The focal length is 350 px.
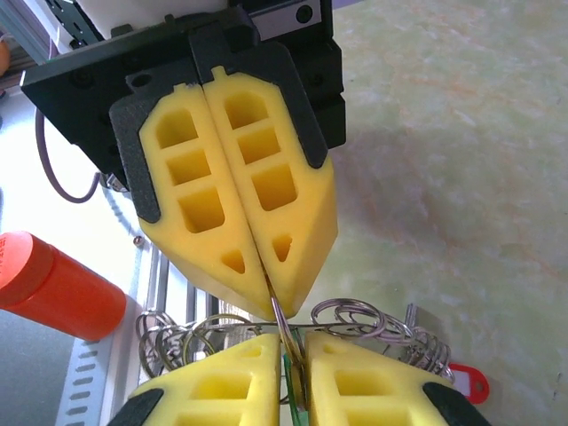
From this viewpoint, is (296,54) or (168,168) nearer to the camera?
(168,168)

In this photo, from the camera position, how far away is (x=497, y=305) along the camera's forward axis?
0.820 feet

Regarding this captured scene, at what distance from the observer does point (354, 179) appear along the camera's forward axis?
1.125 feet

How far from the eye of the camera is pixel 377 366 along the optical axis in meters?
0.071

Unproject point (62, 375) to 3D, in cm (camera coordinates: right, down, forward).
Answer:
(-19.6, 14.2, 30.0)

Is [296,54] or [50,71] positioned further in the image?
[296,54]

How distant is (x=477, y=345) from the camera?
0.239m

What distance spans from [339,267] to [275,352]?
221 mm

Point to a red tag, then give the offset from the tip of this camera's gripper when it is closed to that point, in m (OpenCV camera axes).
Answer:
(468,384), offset (0.117, 0.075, 0.131)

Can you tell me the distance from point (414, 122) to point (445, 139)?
40mm

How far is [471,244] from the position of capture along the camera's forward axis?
0.279 m

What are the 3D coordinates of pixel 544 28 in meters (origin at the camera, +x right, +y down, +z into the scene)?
(0.303, -0.217, 0.402)

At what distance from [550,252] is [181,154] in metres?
0.290

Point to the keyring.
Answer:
(277,311)

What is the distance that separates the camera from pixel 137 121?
9.4cm

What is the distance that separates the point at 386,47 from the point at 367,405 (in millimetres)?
480

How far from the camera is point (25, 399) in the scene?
0.982ft

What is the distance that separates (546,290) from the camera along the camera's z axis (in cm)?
24.8

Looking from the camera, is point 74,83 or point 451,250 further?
point 451,250
